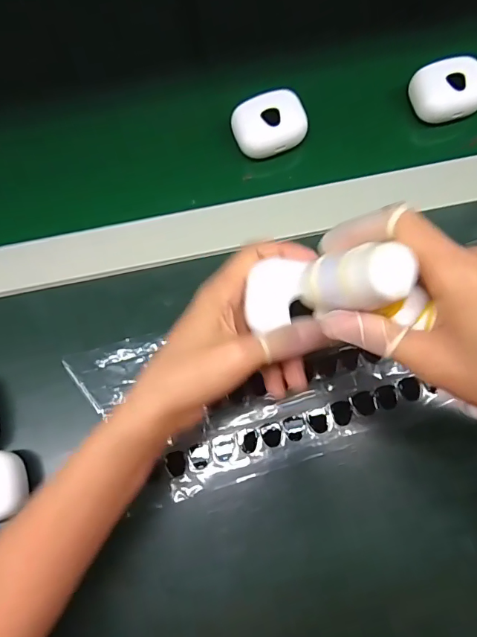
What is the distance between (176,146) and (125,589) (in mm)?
910

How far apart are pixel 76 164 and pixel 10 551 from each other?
0.847m

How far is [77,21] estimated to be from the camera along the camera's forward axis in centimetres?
82.9

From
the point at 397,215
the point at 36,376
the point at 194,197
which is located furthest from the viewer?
the point at 194,197

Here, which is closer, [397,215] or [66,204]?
[397,215]

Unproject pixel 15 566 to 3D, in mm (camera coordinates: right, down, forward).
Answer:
(-111, 124, 215)

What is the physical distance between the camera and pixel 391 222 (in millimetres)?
193

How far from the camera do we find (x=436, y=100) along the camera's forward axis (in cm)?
37.3

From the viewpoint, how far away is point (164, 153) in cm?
100.2

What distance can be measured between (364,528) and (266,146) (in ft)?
1.004

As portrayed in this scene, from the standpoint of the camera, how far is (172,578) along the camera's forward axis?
289 mm

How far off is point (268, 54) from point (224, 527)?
0.895 meters

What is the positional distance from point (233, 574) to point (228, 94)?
3.037 feet

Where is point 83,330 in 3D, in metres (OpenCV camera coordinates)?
(-0.120, 0.011, 0.350)

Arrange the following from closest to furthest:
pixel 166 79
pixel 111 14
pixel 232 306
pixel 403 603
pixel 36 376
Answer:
pixel 232 306 → pixel 403 603 → pixel 36 376 → pixel 111 14 → pixel 166 79

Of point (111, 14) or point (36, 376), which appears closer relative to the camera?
point (36, 376)

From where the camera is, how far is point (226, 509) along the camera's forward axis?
0.304 metres

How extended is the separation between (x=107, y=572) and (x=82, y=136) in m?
0.849

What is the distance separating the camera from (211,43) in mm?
905

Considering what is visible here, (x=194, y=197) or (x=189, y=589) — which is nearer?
(x=189, y=589)

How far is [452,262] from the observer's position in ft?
0.595

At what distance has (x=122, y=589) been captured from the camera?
283 millimetres

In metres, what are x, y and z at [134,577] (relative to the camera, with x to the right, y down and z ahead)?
(-0.069, 0.174, 0.287)
